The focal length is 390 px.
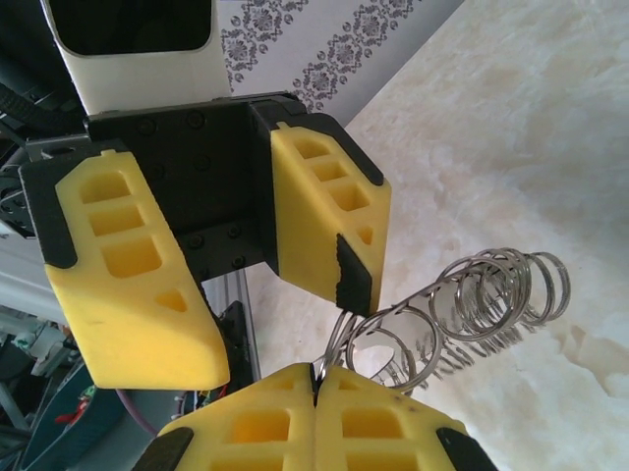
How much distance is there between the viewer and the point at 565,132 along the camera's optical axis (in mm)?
336

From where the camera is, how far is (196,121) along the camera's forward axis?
0.427 ft

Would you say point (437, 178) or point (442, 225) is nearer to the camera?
point (442, 225)

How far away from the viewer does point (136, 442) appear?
56.5 cm

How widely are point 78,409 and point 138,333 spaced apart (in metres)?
0.907

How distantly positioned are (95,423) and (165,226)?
703 mm

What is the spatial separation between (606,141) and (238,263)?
1.027 ft

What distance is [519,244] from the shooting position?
1.020 feet

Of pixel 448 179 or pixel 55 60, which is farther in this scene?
pixel 448 179

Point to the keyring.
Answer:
(482, 295)

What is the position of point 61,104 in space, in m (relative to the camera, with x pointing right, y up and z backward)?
(-0.112, 0.060, -0.169)

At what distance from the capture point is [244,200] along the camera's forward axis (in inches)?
6.06

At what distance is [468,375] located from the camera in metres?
0.283

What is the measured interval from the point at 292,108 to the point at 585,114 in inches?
12.51

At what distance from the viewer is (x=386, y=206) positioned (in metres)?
0.111

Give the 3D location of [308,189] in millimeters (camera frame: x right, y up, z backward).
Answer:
(-2, 14, -112)

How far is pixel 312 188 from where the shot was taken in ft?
0.366

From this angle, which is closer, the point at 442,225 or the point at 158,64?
the point at 158,64
